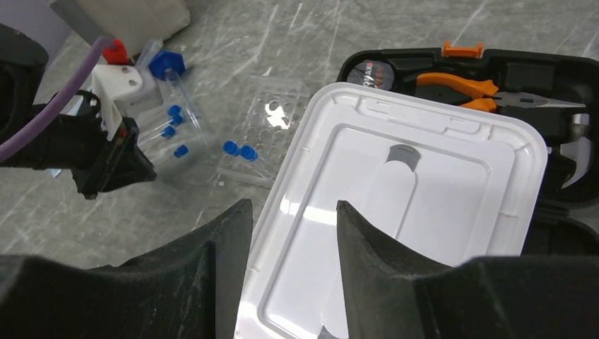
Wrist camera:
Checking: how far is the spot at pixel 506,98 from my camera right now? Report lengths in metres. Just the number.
0.296

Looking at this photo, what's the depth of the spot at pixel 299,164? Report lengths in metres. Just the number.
0.326

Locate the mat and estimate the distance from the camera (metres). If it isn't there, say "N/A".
N/A

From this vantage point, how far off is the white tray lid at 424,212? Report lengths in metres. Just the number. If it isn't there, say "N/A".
0.276

